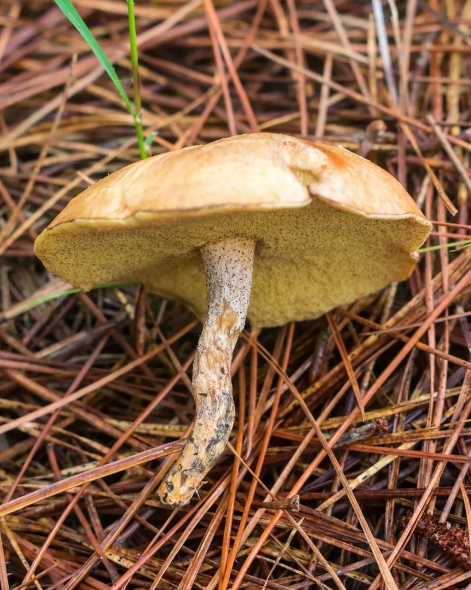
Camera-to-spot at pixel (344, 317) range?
0.196 m
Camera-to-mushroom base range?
0.161 m
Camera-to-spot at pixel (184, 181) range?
0.128 m
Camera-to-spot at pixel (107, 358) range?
0.209 m
